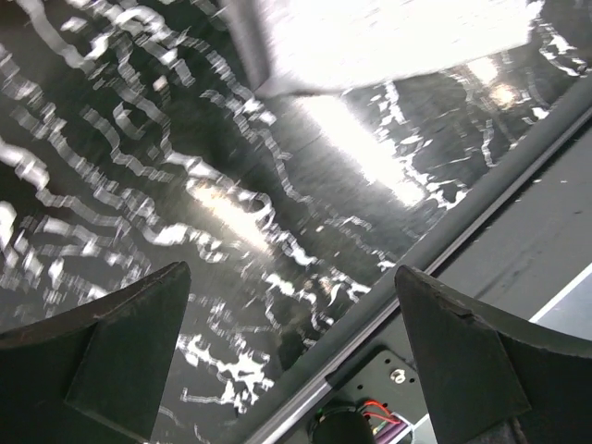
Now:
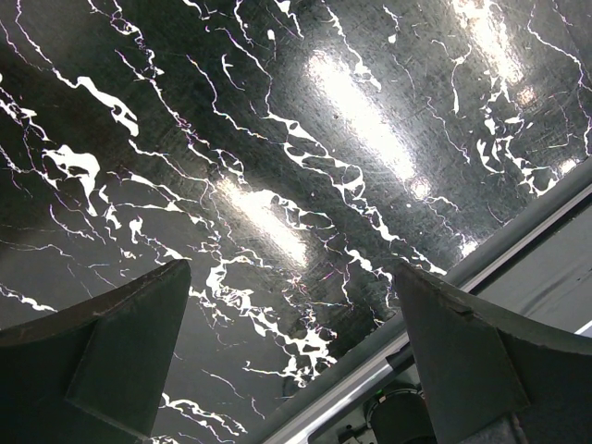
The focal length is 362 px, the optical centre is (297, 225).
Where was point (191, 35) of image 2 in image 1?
[82, 92]
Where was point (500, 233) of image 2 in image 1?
[419, 248]
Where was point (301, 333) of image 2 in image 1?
[232, 359]
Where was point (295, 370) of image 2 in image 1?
[233, 396]
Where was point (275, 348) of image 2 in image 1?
[209, 376]
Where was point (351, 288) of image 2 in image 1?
[276, 312]
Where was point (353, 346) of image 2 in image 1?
[288, 367]
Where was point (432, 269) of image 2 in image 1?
[354, 288]
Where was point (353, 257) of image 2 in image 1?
[272, 283]
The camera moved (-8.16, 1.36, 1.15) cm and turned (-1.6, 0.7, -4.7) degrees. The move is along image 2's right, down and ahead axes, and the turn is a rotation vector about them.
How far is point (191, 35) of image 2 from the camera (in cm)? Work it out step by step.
In image 1: (82, 92)
Lens distortion: small
With the camera's turn undone = (82, 92) rotated by (1.6, -0.7, 4.7) degrees = (86, 62)
Parallax in x = 86 - 191 = -105 px
Pixels from centre = 86 - 297 = -211 px
Depth = (focal length × move right - pixels from centre × move ahead) / parallax = (362 × (-8.16) - (-211) × 1.15) / (-105) = (-2953.92 - (-242.65)) / (-105) = -2711.27 / (-105) = 25.8 cm
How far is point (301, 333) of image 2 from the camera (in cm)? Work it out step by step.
In image 1: (232, 359)
Lens distortion: small
With the camera's turn undone = (232, 359) rotated by (1.6, -0.7, 4.7) degrees = (218, 342)
Parallax in x = 218 - 301 = -83 px
Pixels from centre = 218 - 297 = -79 px
Depth = (focal length × move right - pixels from centre × move ahead) / parallax = (362 × (-8.16) - (-79) × 1.15) / (-83) = (-2953.92 - (-90.85)) / (-83) = -2863.07 / (-83) = 34.5 cm
